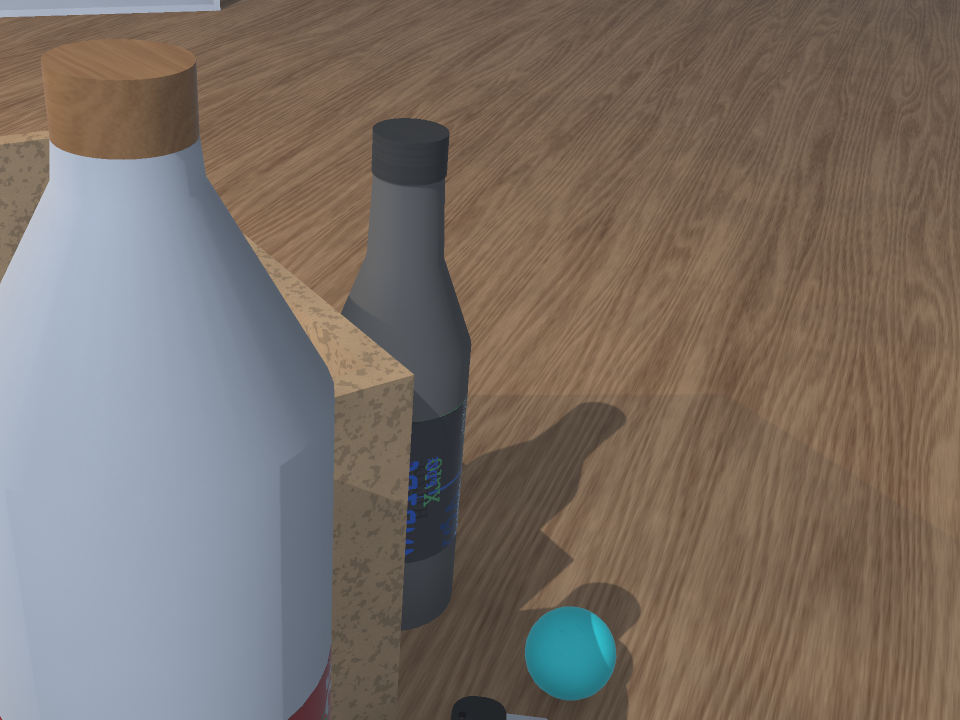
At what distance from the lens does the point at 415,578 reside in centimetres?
53.3

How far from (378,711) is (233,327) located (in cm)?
28.5

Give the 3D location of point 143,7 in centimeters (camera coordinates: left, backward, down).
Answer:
(42.8, -149.5, -44.9)

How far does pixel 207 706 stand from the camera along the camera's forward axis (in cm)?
27.1

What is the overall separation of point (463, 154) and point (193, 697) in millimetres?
898

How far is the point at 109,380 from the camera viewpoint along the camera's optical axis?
236 mm

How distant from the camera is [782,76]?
145.5 centimetres

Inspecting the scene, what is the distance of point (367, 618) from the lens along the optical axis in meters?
0.458

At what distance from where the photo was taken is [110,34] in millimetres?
1398

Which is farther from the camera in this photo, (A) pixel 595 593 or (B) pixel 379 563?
(A) pixel 595 593

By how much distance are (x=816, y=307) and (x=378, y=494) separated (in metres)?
0.544

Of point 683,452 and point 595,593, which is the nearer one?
point 595,593

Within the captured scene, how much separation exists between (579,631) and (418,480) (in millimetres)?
94

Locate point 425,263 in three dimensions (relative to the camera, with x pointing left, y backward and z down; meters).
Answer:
(0.022, -0.472, -0.039)

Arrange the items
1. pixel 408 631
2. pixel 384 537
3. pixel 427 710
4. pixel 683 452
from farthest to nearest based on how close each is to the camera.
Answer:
pixel 683 452, pixel 408 631, pixel 427 710, pixel 384 537

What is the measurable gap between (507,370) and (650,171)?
16.70 inches

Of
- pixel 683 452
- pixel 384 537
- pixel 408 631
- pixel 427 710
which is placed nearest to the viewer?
pixel 384 537

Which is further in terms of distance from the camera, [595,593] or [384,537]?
[595,593]

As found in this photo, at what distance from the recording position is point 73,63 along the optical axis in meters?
0.231

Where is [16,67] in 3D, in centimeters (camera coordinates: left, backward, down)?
(49.7, -125.8, -31.3)

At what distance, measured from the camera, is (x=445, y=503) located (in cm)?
52.3

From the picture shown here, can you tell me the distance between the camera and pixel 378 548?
444 millimetres

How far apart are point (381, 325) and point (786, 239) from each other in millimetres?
607
